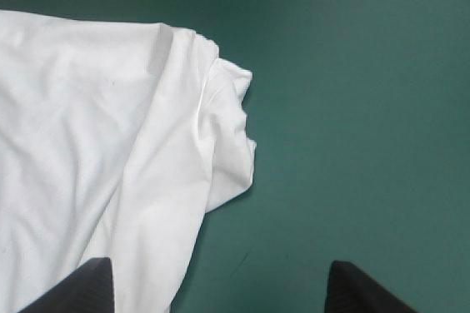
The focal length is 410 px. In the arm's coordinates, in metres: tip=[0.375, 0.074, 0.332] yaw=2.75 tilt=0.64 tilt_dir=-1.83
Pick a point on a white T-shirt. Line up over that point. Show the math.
White T-shirt: pixel (98, 139)
Where the gripper would land: (241, 294)
Offset right in the picture ≈ -0.143 m
Offset up in the picture ≈ 0.145 m
Picture right, in the arm's axes = (cos(yaw), sin(yaw)) = (cos(2.75), sin(2.75)) = (-0.924, 0.382)
Picture up, in the arm's axes = (-sin(yaw), cos(yaw)) = (-0.382, -0.924)
Move = offset right × picture right + offset up × picture up = -0.143 × (-0.924, 0.382) + 0.145 × (-0.382, -0.924) = (0.077, -0.189) m
Target = tip + move = (0.375, 0.074) + (0.077, -0.189) = (0.452, -0.115) m
Length of the move = √(0.077² + (-0.189)²) = 0.204 m
Already lined up (within 0.02 m)? 0.204 ≥ 0.02, so no
